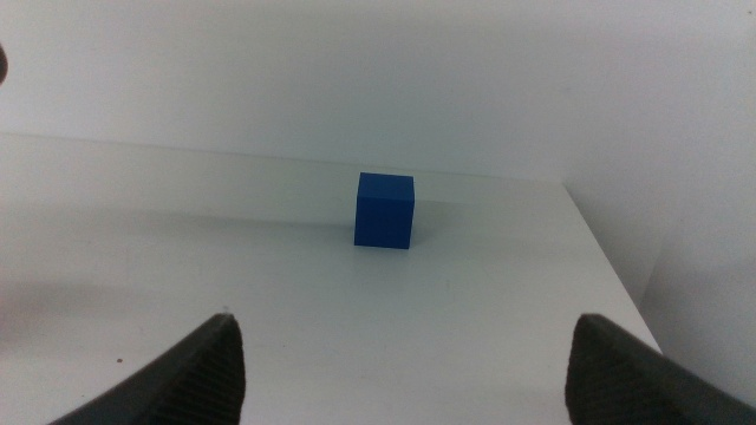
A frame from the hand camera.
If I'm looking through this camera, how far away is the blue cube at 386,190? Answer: around 47.6 cm
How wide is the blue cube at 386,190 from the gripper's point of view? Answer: around 4.9 cm
